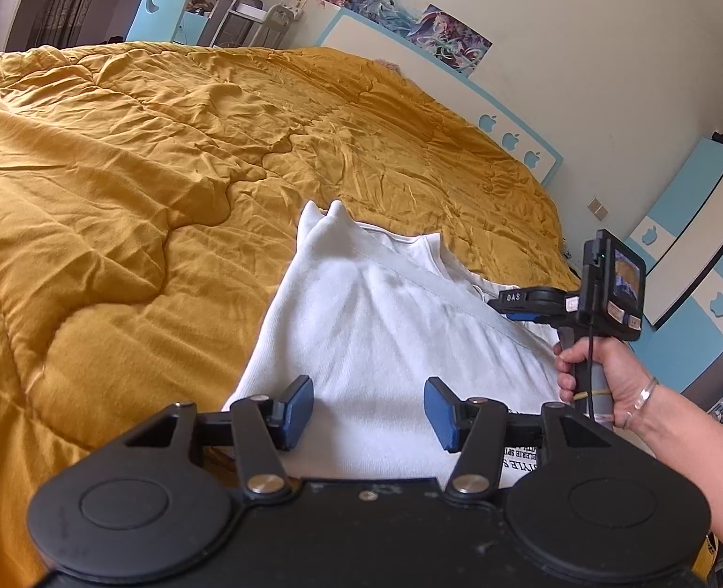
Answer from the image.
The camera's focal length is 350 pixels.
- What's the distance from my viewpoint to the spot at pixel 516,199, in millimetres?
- 1542 millimetres.
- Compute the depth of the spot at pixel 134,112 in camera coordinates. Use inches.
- 11.7 inches.
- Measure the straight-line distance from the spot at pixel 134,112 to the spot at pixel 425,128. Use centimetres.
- 141.1 centimetres.
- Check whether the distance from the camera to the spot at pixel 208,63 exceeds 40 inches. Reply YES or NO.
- NO.
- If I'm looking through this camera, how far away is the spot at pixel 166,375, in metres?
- 0.125 metres.
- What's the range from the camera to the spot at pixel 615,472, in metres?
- 0.052 metres.
